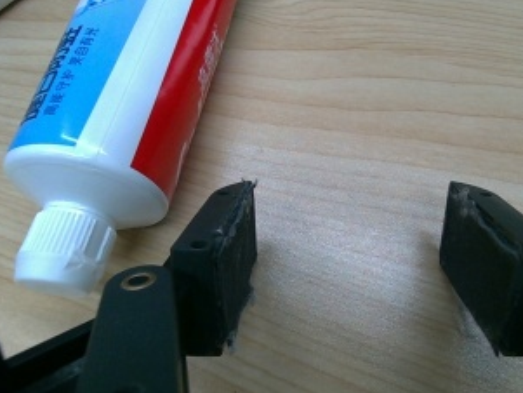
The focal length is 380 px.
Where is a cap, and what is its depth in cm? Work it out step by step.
Position in the image: (70, 239)
Endpoints: (48, 293), (82, 209)
Size in the image = √((82 − 48)² + (293 − 209)²) = 91 px
Real size ≈ 2.0 cm
Depth = focal length × real size ÷ size in the image = 380 × 2.0 ÷ 91 = 8.4 cm
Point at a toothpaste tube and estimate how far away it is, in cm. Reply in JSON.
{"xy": [101, 145], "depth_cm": 8.5}
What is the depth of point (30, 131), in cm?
8.4
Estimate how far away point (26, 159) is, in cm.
8.3
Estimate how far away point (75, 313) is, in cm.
10.1
